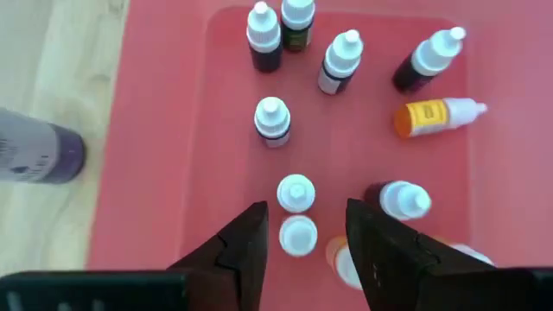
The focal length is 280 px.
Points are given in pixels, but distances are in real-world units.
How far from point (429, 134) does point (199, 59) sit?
5.88 inches

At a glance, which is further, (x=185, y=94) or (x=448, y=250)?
(x=185, y=94)

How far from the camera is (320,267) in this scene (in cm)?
15.6

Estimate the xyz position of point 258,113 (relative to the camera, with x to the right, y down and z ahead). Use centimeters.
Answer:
(-0.9, -2.0, 12.8)

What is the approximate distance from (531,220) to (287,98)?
15.9 centimetres

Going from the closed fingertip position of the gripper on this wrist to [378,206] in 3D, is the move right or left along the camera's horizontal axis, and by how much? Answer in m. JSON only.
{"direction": "right", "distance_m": 0.044}

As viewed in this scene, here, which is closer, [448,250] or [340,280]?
[448,250]

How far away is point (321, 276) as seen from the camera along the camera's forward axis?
0.155 metres

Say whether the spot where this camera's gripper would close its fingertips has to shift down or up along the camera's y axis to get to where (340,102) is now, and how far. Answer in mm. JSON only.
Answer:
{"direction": "up", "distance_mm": 53}

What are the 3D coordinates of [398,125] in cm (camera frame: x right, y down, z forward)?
(7.1, -1.9, 16.5)

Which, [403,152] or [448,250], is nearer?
[448,250]

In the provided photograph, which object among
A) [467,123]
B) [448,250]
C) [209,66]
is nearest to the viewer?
[448,250]

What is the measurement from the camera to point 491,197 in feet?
0.532

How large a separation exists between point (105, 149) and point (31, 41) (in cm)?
9.1

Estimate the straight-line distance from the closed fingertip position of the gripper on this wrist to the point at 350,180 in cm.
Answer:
6.4

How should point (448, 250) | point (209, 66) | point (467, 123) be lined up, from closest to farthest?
point (448, 250) → point (467, 123) → point (209, 66)

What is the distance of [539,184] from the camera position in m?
0.163

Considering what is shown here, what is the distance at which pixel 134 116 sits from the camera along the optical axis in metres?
0.173

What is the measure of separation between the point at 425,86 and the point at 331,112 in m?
0.062

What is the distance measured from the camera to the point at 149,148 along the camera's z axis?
17.0 centimetres

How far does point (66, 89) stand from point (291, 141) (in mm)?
147

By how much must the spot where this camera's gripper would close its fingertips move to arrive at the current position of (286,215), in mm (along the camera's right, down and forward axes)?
(-6, 14, 50)

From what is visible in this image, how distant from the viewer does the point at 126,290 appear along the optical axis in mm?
35

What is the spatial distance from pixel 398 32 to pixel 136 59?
16.8 cm

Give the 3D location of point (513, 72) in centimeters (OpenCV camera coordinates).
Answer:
(14.7, -5.4, 17.3)

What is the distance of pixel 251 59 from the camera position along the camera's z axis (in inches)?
6.90

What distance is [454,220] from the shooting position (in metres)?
0.160
